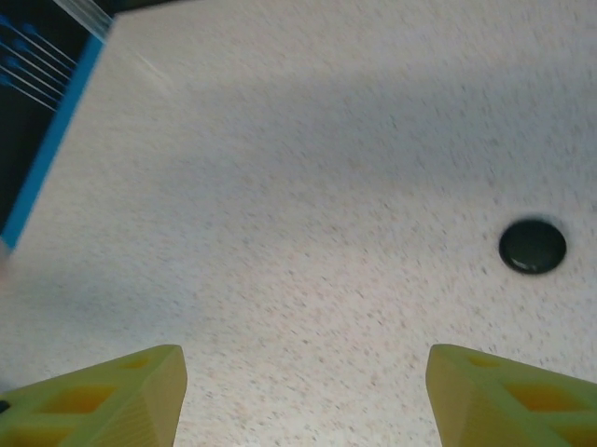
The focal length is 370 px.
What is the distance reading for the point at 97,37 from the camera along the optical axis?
0.75 metres

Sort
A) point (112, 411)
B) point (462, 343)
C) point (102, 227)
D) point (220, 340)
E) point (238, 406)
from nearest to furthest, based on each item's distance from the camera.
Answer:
point (112, 411) → point (462, 343) → point (238, 406) → point (220, 340) → point (102, 227)

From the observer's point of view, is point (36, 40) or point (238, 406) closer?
point (238, 406)

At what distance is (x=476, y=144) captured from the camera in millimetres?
363

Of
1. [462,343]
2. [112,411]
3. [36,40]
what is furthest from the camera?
[36,40]

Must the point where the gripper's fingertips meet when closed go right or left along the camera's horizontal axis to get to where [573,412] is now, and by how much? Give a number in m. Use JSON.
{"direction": "right", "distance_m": 0.044}

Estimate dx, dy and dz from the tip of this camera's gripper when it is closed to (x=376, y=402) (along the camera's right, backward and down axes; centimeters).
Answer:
(6.7, -23.2, 12.3)

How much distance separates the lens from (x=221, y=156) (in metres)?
0.49

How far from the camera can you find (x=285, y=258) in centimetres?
40.7

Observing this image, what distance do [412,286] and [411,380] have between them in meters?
0.08

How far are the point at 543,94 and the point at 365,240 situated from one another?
8.83 inches

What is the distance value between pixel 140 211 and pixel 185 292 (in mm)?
156

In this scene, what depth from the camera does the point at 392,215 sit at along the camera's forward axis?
374 mm

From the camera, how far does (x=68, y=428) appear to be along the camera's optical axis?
5.7 cm

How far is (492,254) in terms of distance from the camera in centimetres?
32.6

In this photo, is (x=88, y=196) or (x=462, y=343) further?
(x=88, y=196)

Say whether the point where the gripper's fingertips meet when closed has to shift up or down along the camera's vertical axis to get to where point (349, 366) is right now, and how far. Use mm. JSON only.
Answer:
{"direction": "down", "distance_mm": 97}

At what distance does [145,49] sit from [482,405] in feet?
2.48

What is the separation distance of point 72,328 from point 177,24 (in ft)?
1.73

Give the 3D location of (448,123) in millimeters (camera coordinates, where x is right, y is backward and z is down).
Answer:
(156, -382, -109)

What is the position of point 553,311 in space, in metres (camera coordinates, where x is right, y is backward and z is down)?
(0.207, -0.295, 0.069)

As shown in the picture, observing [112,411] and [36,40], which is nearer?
[112,411]

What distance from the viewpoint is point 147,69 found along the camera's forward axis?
631mm

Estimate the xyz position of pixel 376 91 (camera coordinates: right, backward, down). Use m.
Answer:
(0.090, -0.430, -0.160)

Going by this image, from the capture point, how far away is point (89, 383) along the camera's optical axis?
71 mm

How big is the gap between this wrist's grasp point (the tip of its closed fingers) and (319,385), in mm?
282

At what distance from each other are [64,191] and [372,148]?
0.52m
